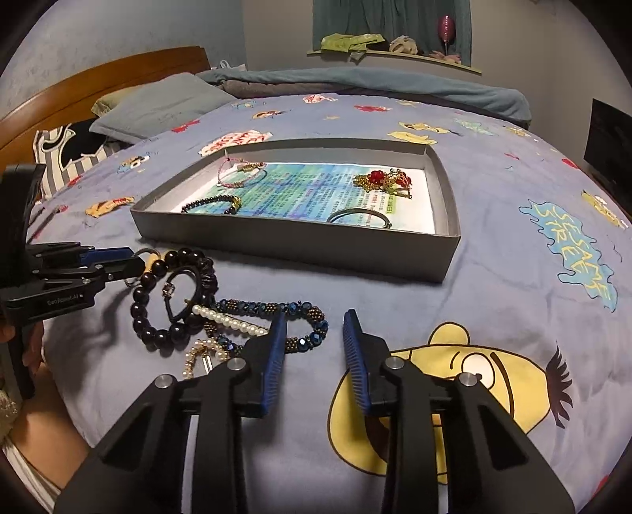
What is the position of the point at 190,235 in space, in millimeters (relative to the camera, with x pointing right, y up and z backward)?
(-101, 20, -184)

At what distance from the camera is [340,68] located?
3.080 feet

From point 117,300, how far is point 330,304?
0.19m

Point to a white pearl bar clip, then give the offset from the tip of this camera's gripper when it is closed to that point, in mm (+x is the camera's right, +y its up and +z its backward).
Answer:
(225, 318), offset (-52, 2, -4)

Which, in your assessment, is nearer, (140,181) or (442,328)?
(442,328)

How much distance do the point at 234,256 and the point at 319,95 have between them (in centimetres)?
100.1

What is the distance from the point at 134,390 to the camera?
0.11 metres

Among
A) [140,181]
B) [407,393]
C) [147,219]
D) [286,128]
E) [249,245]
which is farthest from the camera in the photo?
[286,128]

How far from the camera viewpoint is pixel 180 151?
0.47m

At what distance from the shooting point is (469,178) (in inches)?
9.85

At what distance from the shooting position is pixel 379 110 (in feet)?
2.06

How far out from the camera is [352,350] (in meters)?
0.09

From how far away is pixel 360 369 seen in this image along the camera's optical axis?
7.8 cm

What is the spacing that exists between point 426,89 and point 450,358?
119.4 centimetres

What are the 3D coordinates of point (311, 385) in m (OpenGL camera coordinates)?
(-0.001, -0.062, -0.110)

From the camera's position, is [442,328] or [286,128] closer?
[442,328]

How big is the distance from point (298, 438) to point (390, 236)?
11.3 centimetres

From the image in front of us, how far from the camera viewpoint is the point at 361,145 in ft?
0.89
